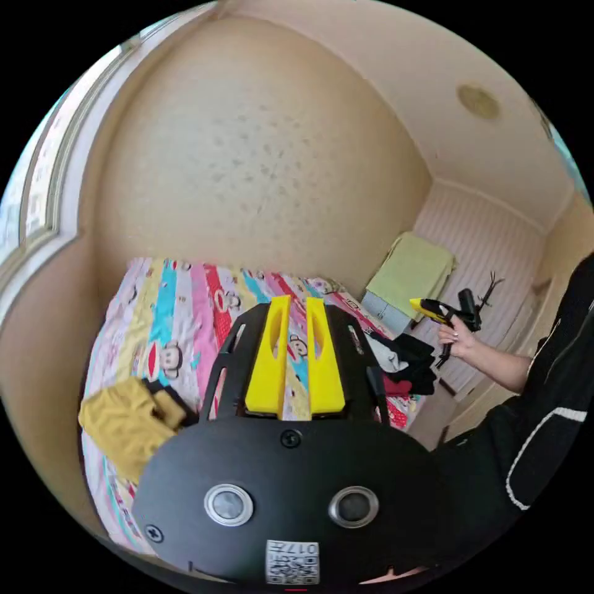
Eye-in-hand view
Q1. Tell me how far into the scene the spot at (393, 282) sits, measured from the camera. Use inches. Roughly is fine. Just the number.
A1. 114

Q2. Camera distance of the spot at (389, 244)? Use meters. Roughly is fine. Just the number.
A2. 2.89

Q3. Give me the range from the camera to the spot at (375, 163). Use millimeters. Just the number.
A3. 1855

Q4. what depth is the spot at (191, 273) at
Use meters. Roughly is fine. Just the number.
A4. 1.53

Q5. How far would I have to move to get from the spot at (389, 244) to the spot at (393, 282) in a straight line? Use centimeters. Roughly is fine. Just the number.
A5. 71

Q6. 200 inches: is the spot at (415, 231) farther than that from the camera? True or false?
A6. false

